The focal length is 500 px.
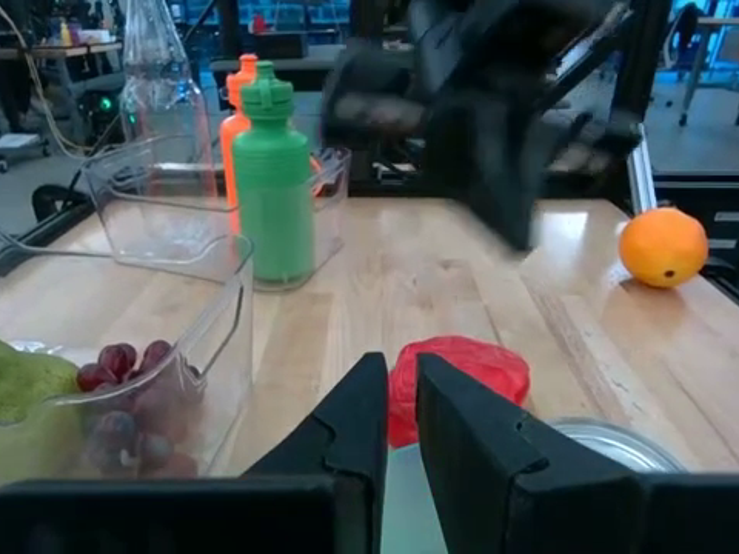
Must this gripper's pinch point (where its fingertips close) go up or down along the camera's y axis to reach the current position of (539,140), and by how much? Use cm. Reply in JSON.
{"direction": "up", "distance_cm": 9.2}

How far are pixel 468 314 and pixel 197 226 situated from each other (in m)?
0.279

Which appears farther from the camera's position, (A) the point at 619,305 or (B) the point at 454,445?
(A) the point at 619,305

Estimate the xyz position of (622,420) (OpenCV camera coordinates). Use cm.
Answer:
(16.9, 9.6, 33.7)

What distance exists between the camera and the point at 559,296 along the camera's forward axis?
0.486 m

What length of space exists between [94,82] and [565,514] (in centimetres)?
518.7

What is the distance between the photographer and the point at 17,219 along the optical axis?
277.0 centimetres

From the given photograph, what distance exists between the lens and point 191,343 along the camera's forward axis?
0.821 ft

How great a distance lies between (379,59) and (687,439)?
11.83 inches

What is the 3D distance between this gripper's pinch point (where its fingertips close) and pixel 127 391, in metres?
0.151

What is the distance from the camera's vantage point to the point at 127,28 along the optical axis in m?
0.439

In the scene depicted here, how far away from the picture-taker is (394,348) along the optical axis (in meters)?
0.408

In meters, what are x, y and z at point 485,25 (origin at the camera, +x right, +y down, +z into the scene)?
(0.058, -0.125, 0.250)

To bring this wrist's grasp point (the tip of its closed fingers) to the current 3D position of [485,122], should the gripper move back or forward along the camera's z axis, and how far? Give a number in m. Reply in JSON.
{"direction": "forward", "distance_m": 0.144}

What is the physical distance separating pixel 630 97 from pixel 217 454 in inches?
26.38

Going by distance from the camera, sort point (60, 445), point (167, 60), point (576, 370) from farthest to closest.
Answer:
point (167, 60)
point (576, 370)
point (60, 445)

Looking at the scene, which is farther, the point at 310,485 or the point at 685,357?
the point at 685,357

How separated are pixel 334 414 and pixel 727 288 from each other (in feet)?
1.838

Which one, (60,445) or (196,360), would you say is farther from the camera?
(196,360)

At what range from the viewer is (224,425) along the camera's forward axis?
318 millimetres

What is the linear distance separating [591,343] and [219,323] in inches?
11.89

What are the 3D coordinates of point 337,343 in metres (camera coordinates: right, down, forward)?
(-0.026, 0.055, 0.411)

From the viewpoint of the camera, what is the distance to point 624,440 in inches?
10.88

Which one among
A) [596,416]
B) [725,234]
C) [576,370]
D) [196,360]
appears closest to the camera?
[196,360]

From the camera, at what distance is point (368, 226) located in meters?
0.636

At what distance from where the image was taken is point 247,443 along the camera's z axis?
0.313 meters

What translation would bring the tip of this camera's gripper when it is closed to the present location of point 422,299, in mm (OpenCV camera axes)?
(44, 1, 368)
